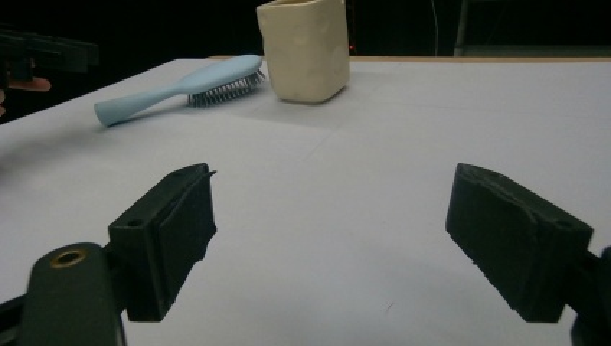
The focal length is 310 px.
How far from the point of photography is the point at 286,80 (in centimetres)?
36.1

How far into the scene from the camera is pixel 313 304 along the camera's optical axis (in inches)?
6.09

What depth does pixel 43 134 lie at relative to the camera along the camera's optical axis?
0.415 meters

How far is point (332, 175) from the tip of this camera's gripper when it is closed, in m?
0.132

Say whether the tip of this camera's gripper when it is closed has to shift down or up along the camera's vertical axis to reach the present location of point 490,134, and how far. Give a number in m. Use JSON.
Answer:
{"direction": "up", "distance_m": 0.041}

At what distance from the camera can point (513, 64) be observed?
38.8 cm

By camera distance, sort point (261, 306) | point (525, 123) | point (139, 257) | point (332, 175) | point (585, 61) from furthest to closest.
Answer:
point (585, 61) > point (525, 123) > point (332, 175) > point (261, 306) > point (139, 257)

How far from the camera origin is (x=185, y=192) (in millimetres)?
82

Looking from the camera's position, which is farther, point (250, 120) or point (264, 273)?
point (250, 120)

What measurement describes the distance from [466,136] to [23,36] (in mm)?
401

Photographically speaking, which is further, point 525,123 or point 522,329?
point 525,123

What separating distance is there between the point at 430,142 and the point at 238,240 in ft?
0.578

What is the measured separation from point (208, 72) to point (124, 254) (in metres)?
0.385

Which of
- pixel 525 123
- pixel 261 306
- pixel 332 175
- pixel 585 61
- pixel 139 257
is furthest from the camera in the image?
pixel 585 61

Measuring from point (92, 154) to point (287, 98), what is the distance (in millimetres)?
226

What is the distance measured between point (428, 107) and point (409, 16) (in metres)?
1.448

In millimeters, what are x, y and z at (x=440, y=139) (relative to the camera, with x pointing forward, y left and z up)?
(264, -115, 30)

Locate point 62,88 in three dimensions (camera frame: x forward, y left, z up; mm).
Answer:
(1084, 843, 298)

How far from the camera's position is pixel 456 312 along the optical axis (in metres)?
0.141

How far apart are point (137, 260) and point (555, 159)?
0.265 m

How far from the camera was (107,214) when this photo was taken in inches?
9.65

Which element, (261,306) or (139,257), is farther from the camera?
(261,306)

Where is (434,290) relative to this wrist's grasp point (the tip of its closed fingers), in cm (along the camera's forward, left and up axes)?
(3.9, -5.4, -4.9)

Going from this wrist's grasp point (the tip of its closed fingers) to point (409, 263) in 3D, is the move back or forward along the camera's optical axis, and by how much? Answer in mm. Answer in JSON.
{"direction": "forward", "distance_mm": 54}

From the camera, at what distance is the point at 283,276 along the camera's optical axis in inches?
6.77

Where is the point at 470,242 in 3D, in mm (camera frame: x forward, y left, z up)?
(92, -49, -20)

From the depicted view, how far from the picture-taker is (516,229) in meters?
0.075
